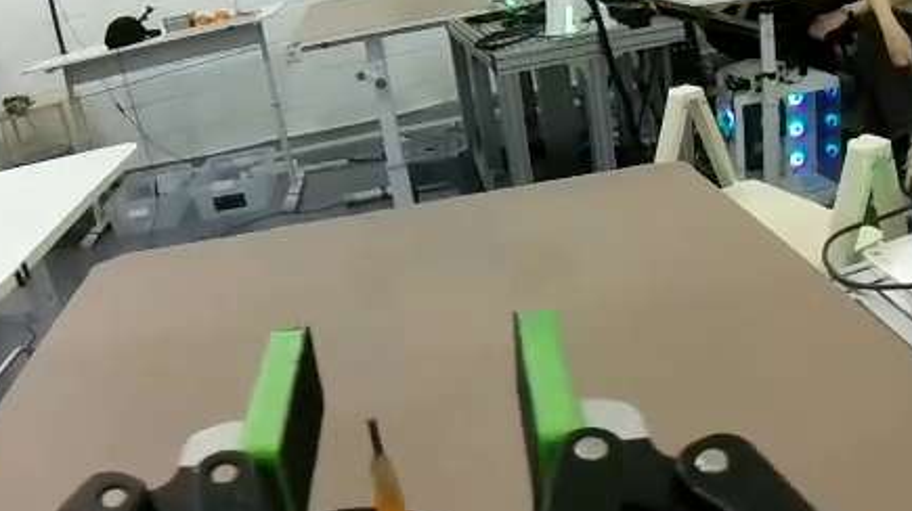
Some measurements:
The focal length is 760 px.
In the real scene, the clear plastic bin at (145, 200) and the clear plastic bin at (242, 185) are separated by 65.3 cm, point to point.
